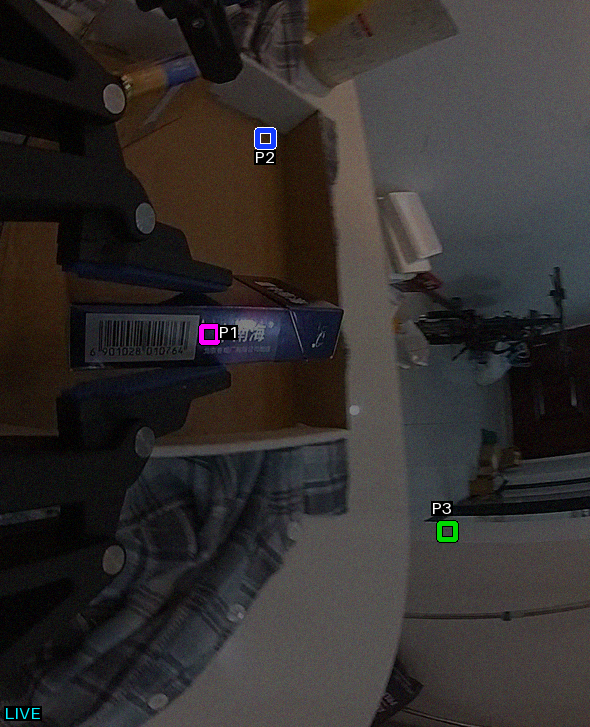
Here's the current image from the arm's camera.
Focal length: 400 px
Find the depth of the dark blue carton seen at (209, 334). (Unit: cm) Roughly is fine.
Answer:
11 centimeters
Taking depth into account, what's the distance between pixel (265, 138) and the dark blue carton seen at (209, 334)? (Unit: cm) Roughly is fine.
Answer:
23 centimeters
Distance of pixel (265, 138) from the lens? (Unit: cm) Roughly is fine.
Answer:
27 centimeters
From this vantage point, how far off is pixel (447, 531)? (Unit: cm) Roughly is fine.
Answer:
136 centimeters
